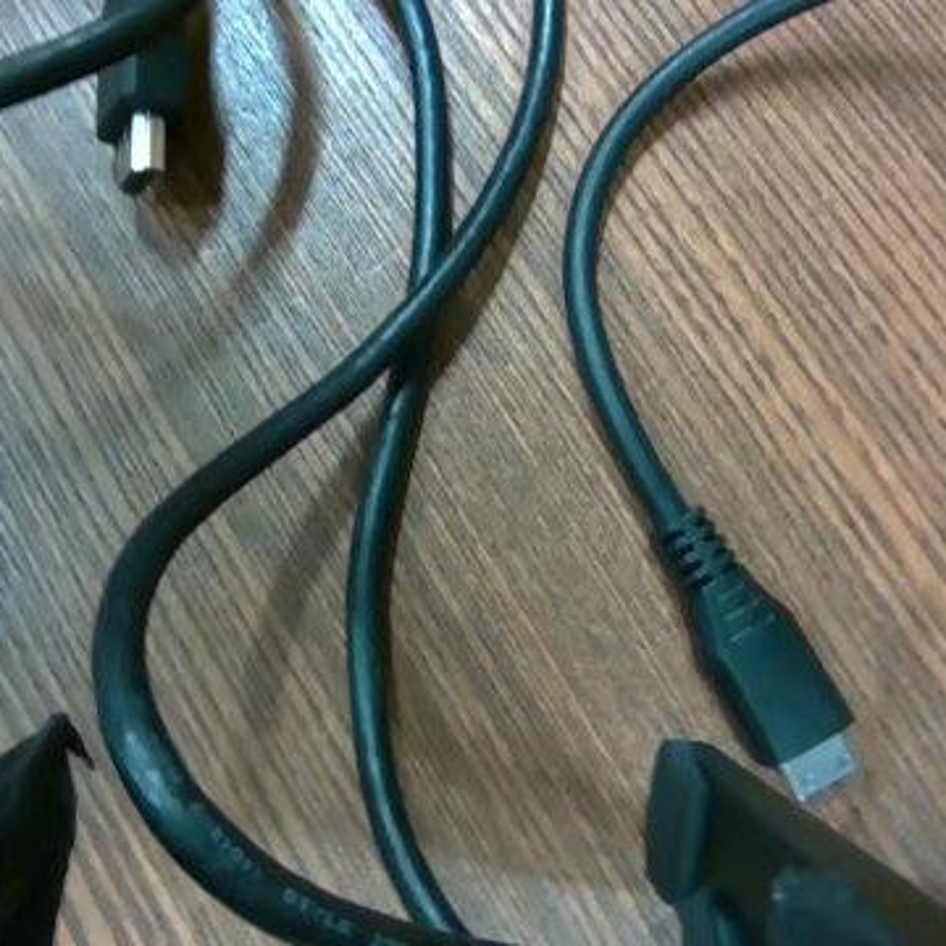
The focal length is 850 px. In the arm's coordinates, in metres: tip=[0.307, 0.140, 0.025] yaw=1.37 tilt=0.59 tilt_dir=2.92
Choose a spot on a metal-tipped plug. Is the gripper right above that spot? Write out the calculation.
Metal-tipped plug: pixel (779, 697)
Spot straight below the gripper: (372, 738)
Offset right in the image ≈ 0.059 m
Offset up in the image ≈ 0.007 m
Image right, in the arm's axes = (cos(yaw), sin(yaw)) = (cos(1.37), sin(1.37)) = (0.199, 0.980)
Image up, in the arm's axes = (-sin(yaw), cos(yaw)) = (-0.980, 0.199)
Move = offset right × image right + offset up × image up = 0.059 × (0.199, 0.980) + 0.007 × (-0.980, 0.199) = (0.005, 0.059) m
New position = tip + move = (0.307, 0.140) + (0.005, 0.059) = (0.312, 0.199) m
Length of the move = √(0.005² + 0.059²) = 0.059 m
Lined up (within 0.02 m)? 0.059 ≥ 0.02, so no
